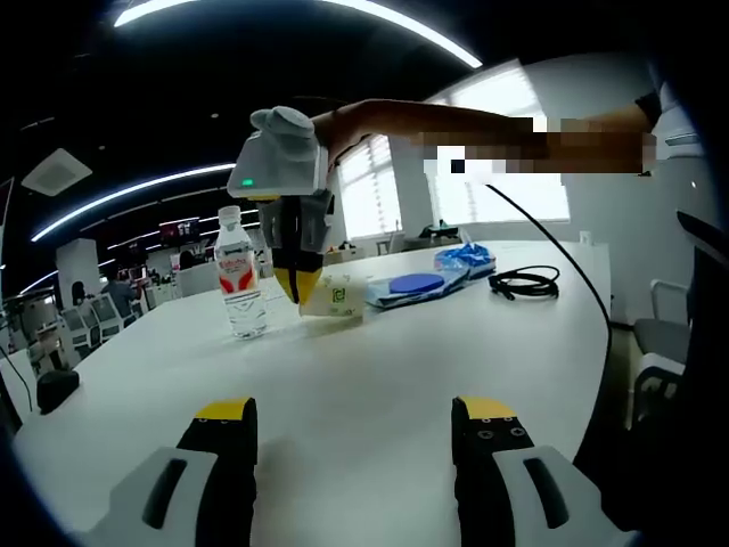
Query: Depth reading at the white table at (376, 376)?
Result: 18 centimetres
Query: The small white pack at (334, 296) is how far from the camera?
Result: 31 centimetres
Query: For the surface at (346, 157) and the blue-and-white bag at (419, 286), which is farther from the camera?
Result: the surface at (346, 157)
Query: What depth does the camera see the surface at (549, 397) at?
Result: 11 centimetres
Query: I'm trying to tell which is farther from the camera, the surface at (341, 236) or the surface at (320, 403).
Result: the surface at (341, 236)
Query: Need the closer of the surface at (383, 468) and the surface at (308, 220) to the camera.
Result: the surface at (383, 468)
Query: Tell me the distance between the camera and the surface at (419, 351).
Result: 22 centimetres
